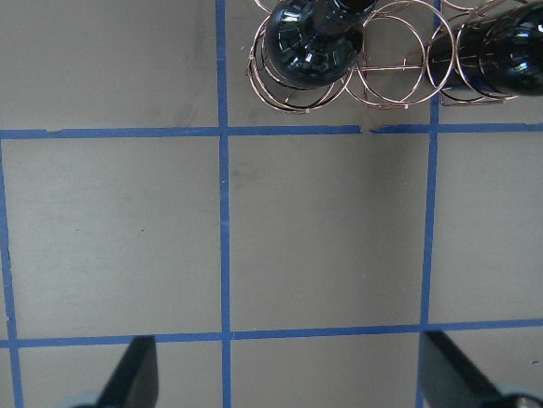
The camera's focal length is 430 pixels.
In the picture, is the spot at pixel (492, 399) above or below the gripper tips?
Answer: below
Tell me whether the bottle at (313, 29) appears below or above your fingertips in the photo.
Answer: above
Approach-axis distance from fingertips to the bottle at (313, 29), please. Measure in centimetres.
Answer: 12.4 centimetres
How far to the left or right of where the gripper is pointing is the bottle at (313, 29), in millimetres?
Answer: 26 millimetres to the right
